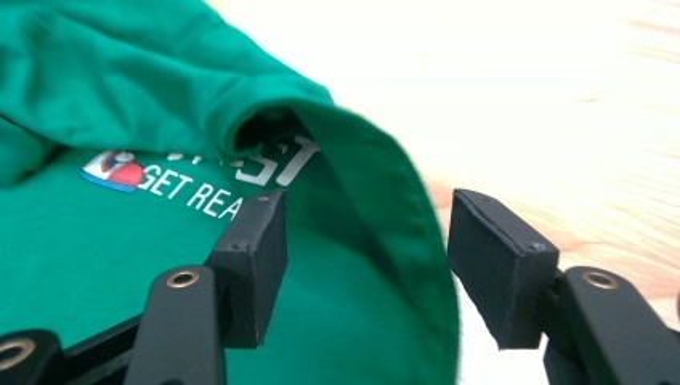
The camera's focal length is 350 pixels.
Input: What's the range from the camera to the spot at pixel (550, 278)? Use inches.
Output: About 2.7 inches
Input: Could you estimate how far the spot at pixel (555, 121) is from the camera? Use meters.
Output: About 0.182 meters
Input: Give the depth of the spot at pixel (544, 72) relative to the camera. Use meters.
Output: About 0.205 meters
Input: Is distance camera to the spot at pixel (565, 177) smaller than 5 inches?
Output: No
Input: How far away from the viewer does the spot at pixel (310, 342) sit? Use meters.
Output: About 0.102 meters
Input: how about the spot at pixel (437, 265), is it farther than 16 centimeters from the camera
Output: No
